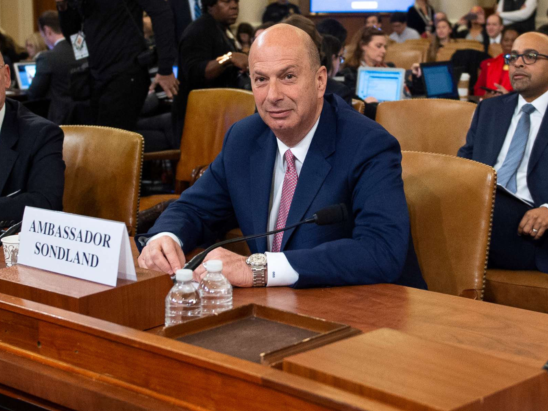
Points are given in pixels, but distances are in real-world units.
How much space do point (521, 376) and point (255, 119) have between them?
51.0 inches

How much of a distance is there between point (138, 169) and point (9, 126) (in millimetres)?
404

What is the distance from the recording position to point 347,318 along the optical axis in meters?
1.57

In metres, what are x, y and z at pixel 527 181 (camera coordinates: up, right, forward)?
(0.09, 0.94, 3.28)

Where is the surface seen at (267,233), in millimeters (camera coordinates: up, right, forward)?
(-52, -12, 1666)

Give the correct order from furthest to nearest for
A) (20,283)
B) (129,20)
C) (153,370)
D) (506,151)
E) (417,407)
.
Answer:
(129,20) > (506,151) > (20,283) > (153,370) > (417,407)

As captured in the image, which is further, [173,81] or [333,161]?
[173,81]

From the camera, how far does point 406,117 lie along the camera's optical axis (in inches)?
144

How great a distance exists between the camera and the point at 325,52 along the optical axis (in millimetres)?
3915

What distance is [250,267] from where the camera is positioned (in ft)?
5.82

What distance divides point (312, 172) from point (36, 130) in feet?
3.51

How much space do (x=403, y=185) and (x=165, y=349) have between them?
1099 mm

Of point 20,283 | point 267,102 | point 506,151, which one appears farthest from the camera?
point 506,151

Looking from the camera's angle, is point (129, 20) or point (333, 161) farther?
point (129, 20)

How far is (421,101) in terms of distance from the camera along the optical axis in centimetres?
367

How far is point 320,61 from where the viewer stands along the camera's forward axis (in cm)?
214

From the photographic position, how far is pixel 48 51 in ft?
19.9

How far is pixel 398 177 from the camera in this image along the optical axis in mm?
1995

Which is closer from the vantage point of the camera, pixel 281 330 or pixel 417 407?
pixel 417 407

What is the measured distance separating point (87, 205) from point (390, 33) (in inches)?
407

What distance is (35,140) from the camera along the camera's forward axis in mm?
2671

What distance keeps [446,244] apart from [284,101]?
0.60 m

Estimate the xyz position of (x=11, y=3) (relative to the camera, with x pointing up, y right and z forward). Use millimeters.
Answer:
(2320, -3016, 10275)
